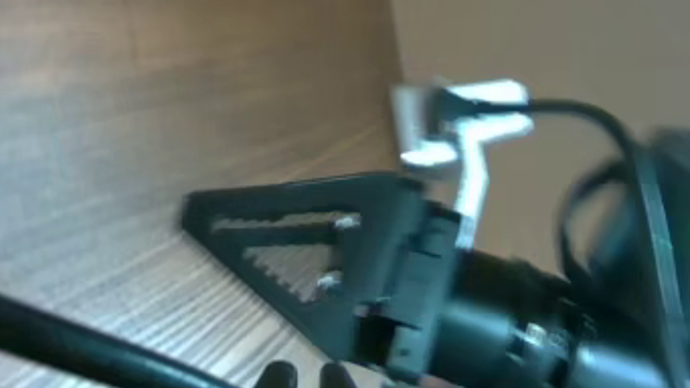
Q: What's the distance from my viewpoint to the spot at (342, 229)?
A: approximately 0.23 metres
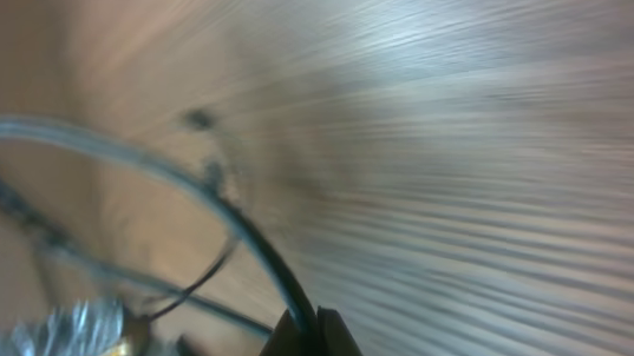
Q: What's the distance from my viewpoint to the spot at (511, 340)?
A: approximately 0.14 metres
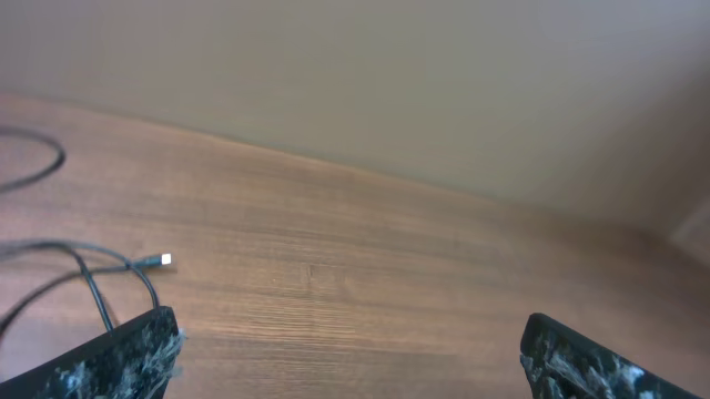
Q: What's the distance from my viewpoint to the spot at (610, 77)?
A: approximately 0.64 metres
